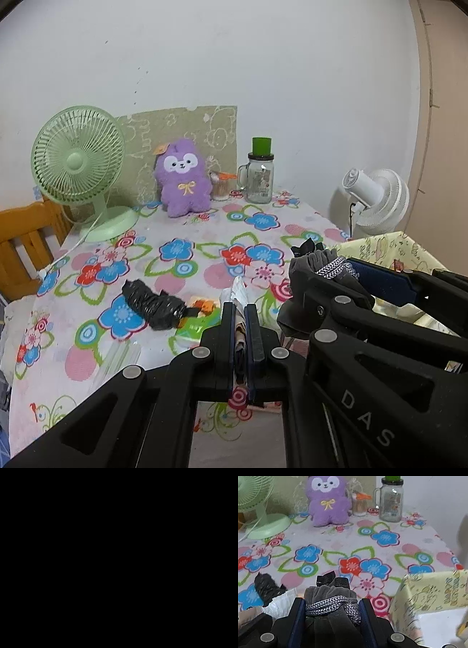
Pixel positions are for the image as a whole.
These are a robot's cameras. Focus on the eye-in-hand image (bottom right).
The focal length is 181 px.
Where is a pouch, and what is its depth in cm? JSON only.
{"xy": [330, 620], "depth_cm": 10.3}
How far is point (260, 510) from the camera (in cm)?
56.8
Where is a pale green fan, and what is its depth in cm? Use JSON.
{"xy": [239, 486], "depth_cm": 41.3}
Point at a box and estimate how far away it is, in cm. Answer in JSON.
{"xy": [459, 588], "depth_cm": 22.9}
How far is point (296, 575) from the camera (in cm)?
40.0
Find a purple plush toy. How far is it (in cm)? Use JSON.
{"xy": [329, 494], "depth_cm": 54.5}
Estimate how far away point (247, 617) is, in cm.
11.8
